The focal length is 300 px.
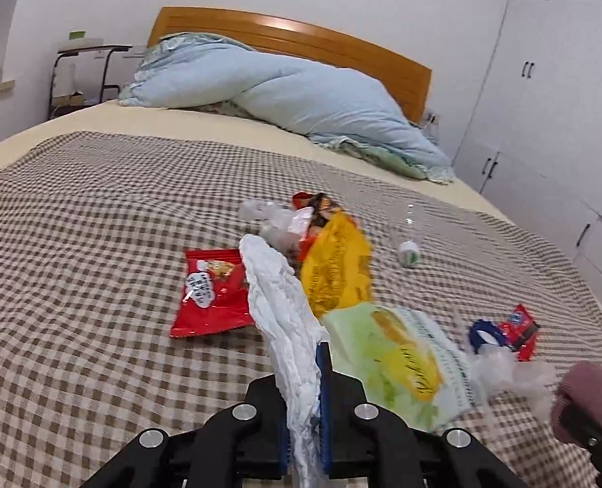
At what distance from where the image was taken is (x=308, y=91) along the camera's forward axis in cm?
97.9

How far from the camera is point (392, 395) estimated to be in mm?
171

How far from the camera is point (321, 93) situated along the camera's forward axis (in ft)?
3.162

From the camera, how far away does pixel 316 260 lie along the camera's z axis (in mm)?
258

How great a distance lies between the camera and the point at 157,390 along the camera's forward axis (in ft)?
0.492

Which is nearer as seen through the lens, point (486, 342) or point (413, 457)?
point (413, 457)

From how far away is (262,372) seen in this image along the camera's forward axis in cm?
18.6

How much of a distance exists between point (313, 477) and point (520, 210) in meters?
1.700

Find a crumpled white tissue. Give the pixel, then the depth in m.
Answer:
(288, 322), 0.100 m

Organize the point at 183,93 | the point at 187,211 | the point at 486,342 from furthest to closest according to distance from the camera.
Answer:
1. the point at 183,93
2. the point at 187,211
3. the point at 486,342

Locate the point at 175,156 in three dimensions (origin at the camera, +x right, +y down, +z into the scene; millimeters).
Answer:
(-241, -176, 536)

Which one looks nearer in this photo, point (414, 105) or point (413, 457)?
point (413, 457)

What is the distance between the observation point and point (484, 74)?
160.8cm

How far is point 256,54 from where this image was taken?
3.705ft

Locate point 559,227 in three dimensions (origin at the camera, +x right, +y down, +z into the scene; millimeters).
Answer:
(1198, -120, 1023)

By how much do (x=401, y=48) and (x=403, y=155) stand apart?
45.61 inches

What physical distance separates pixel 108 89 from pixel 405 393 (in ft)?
5.775

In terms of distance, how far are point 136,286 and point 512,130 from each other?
6.406 feet
